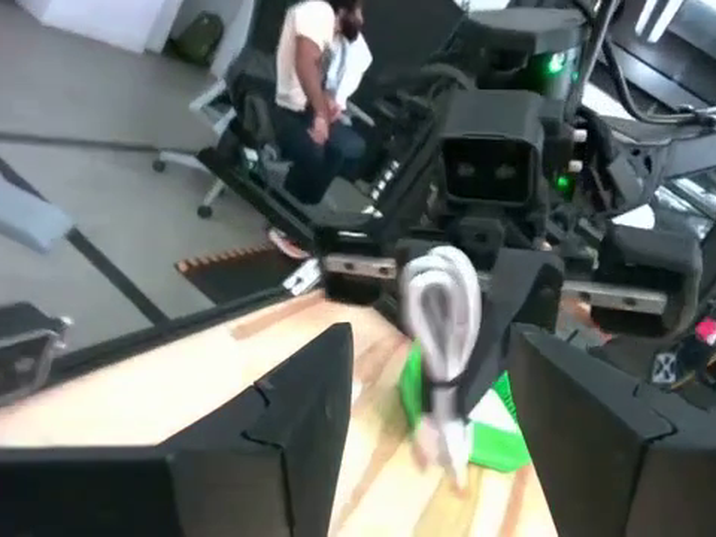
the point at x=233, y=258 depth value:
2.39 m.
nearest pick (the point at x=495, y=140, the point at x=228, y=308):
The point at x=495, y=140.
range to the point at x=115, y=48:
3.94 m.
